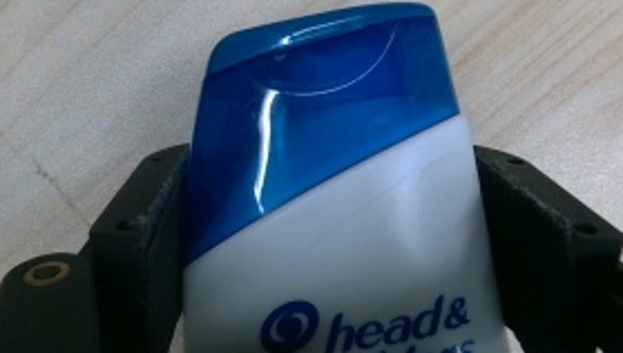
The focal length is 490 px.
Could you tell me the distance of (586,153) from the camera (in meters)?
0.112

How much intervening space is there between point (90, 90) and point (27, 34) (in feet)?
0.064

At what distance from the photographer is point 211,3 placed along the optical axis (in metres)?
0.106

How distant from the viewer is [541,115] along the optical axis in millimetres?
111

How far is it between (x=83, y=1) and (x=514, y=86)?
10.0 centimetres

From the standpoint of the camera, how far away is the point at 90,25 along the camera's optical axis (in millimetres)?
105

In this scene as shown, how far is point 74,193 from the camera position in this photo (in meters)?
0.107

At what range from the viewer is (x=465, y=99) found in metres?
0.110

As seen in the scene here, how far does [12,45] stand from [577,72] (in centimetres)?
12.9

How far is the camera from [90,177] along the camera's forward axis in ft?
0.352

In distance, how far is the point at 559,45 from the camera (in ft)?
0.362

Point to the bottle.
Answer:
[340,249]

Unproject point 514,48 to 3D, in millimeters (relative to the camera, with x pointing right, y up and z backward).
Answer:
(46, 29, -110)

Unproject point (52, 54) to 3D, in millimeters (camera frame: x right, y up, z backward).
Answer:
(-59, 28, -105)

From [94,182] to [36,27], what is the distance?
0.038 metres
